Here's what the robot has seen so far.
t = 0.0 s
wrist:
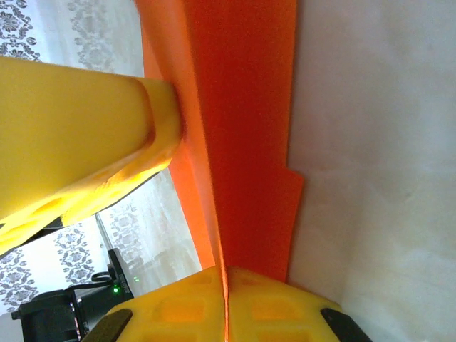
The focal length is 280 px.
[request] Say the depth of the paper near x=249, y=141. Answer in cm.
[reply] 8cm
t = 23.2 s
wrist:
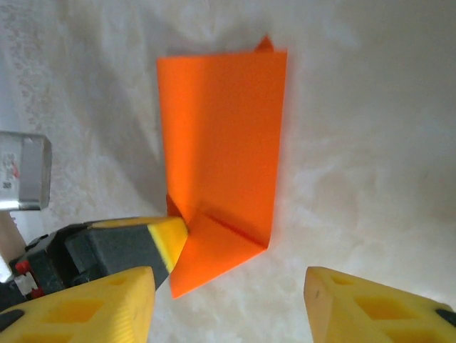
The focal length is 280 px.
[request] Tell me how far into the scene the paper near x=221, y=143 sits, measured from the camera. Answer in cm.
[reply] 17cm
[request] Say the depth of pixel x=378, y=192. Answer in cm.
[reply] 11cm
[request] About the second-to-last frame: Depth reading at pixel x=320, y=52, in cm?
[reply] 5cm
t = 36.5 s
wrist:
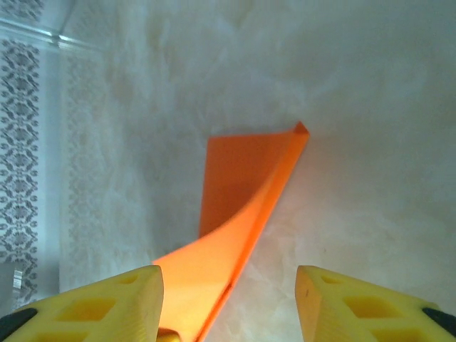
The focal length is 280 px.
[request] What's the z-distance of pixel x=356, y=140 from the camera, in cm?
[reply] 12cm
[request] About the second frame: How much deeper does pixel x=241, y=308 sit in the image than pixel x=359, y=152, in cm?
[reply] 7cm
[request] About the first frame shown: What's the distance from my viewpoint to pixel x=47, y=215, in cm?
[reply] 7cm
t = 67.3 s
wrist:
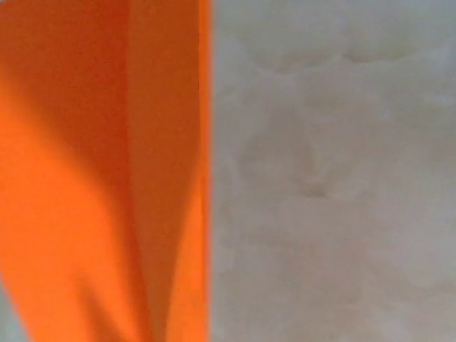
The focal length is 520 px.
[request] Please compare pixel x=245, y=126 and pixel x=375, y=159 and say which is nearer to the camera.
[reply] pixel x=375, y=159
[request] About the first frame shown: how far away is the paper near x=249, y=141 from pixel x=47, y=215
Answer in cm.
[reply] 6cm
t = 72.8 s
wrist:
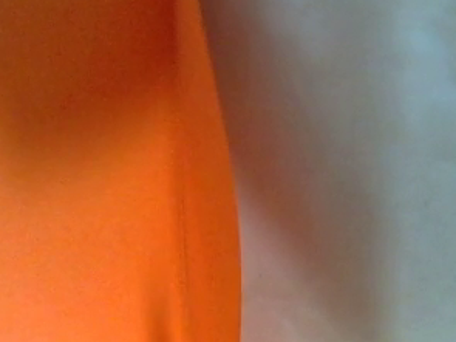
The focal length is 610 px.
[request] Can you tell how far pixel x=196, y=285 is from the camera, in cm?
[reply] 11cm
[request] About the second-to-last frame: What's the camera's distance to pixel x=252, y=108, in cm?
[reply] 19cm
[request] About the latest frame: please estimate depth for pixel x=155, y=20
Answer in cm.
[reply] 10cm
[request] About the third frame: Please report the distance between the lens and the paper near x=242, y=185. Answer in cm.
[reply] 18cm
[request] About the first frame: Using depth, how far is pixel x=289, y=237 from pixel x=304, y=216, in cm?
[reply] 1cm
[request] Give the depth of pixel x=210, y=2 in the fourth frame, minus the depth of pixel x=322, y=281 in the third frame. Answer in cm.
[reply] 13cm
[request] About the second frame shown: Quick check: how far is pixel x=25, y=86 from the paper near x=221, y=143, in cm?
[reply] 47cm
